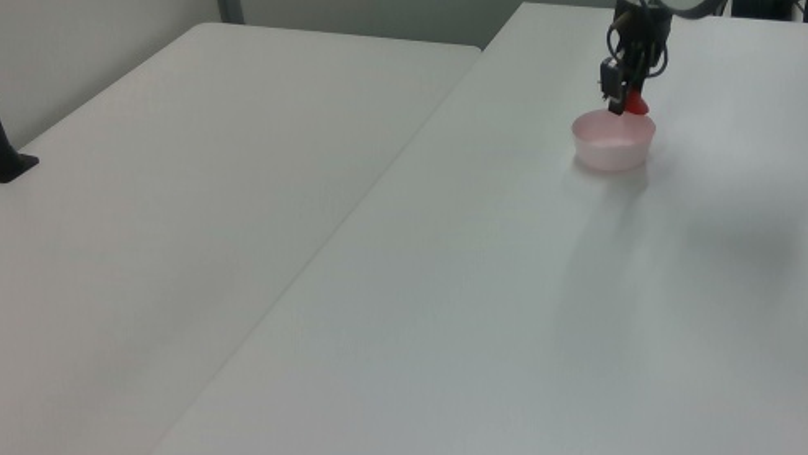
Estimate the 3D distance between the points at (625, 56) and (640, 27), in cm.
4.6
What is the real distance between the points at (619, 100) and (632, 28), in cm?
11.6
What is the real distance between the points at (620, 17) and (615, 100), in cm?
12.6
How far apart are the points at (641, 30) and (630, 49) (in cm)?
3.3
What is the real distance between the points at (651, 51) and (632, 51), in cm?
4.8
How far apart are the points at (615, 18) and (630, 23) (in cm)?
2.9
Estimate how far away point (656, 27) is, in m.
1.267
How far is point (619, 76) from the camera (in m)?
1.300
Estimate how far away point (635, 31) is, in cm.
127.4
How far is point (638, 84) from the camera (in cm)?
139.4
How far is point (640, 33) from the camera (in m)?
1.274
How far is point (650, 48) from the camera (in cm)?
132.9
